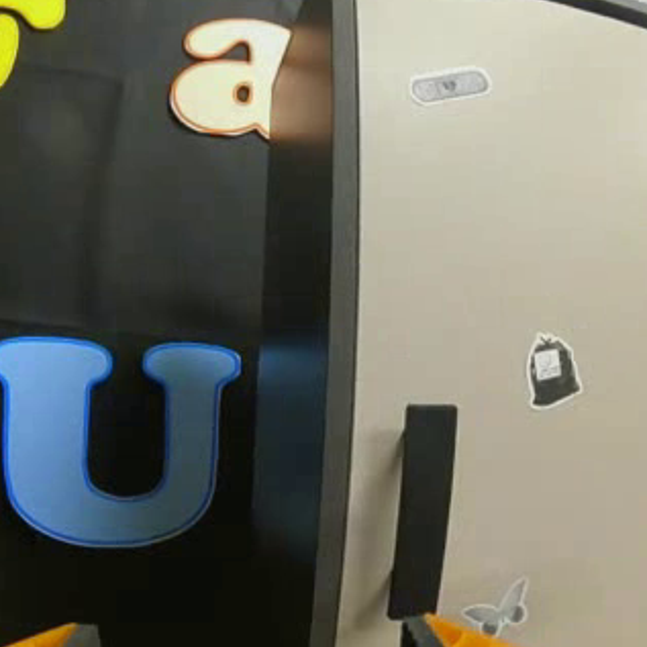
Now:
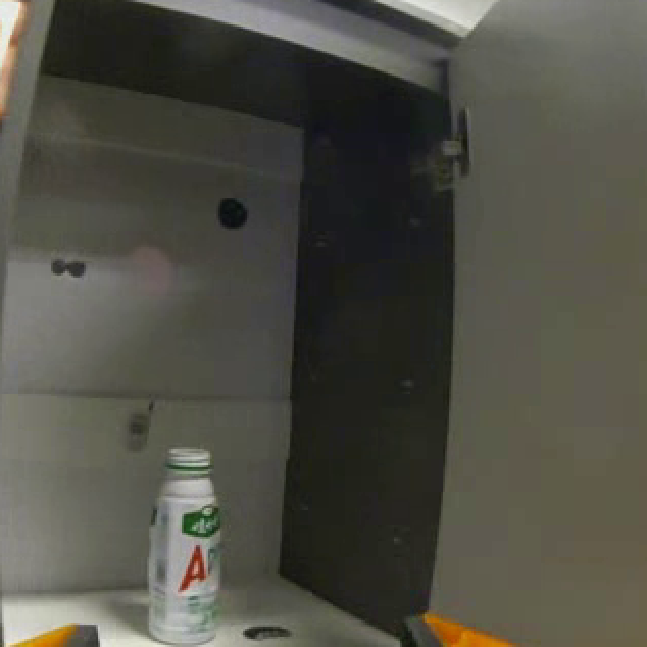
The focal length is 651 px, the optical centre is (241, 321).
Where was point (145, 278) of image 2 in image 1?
hidden
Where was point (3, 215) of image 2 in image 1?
[357, 250]
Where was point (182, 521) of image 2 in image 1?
hidden
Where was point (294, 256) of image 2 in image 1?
hidden
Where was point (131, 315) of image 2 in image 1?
hidden
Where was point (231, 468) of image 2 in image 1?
hidden
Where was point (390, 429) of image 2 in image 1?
out of view
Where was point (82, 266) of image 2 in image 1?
hidden
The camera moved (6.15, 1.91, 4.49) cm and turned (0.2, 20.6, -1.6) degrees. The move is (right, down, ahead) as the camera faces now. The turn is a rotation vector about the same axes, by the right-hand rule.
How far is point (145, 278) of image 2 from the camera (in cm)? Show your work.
In image 1: hidden, so can't triangulate
Estimated depth ≈ 69.8 cm
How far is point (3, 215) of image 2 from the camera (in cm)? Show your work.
In image 1: (357, 250)
Lens distortion: too large to triangulate
Estimated depth ≈ 33.3 cm
